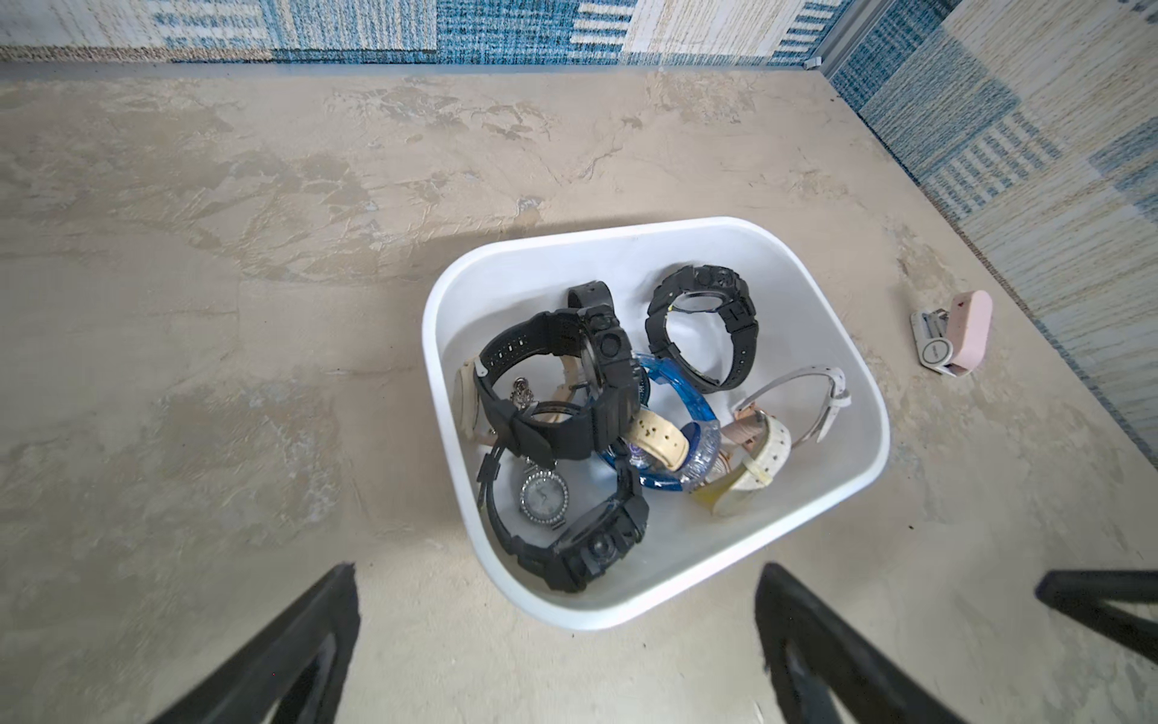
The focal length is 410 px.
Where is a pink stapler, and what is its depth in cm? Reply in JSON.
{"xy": [950, 335], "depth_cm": 33.9}
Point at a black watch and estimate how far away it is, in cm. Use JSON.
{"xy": [705, 288], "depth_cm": 25.4}
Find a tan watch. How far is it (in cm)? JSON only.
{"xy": [653, 433], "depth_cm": 18.9}
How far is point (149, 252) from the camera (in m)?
0.219
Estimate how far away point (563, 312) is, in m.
0.207
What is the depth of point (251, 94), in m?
0.282
